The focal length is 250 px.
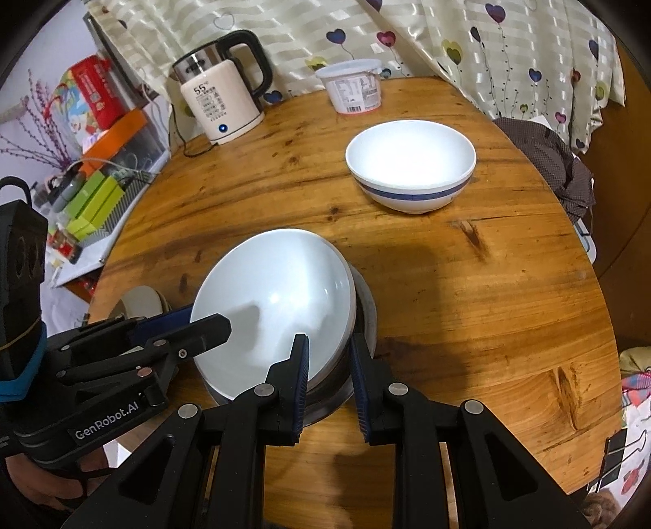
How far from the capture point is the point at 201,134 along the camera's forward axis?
60.2cm

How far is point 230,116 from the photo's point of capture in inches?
16.58

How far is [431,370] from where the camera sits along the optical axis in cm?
15.0

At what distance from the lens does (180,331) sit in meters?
0.12

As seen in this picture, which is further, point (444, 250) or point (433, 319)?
point (444, 250)

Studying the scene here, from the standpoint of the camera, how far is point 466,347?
14.9 centimetres

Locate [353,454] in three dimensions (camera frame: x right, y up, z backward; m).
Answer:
(0.019, -0.117, -0.134)

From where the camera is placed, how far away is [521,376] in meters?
0.12

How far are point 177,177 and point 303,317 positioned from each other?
19.42 inches

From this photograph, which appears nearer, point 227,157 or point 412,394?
point 412,394

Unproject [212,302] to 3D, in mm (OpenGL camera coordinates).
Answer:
(-80, -18, -165)

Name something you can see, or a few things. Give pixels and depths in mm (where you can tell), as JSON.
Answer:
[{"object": "white plate", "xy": [272, 313], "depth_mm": 177}, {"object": "round wooden desk", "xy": [467, 293], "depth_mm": 168}, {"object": "metal bowl", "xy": [363, 309], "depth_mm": 141}, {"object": "electric kettle", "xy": [221, 101], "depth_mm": 389}, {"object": "heart-patterned curtain", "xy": [447, 36]}, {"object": "blue band", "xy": [415, 197]}]

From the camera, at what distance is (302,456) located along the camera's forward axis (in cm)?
14.1

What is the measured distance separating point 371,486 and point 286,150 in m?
0.42

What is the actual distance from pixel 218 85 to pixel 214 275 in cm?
44.8

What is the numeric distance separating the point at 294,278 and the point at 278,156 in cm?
26.2

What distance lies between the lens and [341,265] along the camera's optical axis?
0.13 m

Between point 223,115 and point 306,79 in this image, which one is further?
point 306,79
